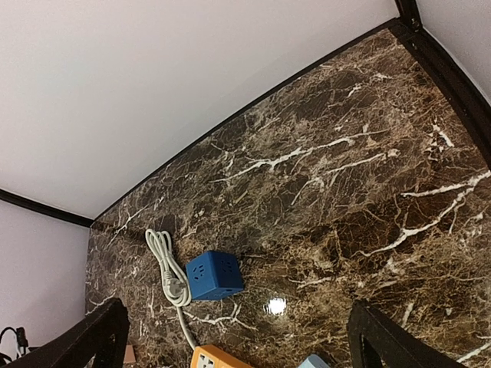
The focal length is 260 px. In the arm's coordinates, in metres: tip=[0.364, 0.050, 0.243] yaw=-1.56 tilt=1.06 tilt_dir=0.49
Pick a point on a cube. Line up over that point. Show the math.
Cube: pixel (213, 272)
Where the gripper would land: (371, 297)
Offset right in the picture ~ -0.194 m
Offset up in the picture ~ 0.047 m
Picture right, in the arm's axes = (cos(yaw), sin(yaw)) = (cos(-1.56), sin(-1.56)) = (0.011, -1.000)
Picture up, in the arm's axes = (-sin(yaw), cos(yaw)) = (1.000, 0.011)
Move = offset right * picture right + offset up * picture up = -0.194 * (0.011, -1.000) + 0.047 * (1.000, 0.011) = (0.045, 0.195) m
New position = tip + move = (0.364, 0.050) + (0.045, 0.195) = (0.409, 0.245) m
Length of the move = sqrt(0.045**2 + 0.195**2) = 0.200 m
Lined up before the move (within 0.02 m)? 0.200 >= 0.02, so no
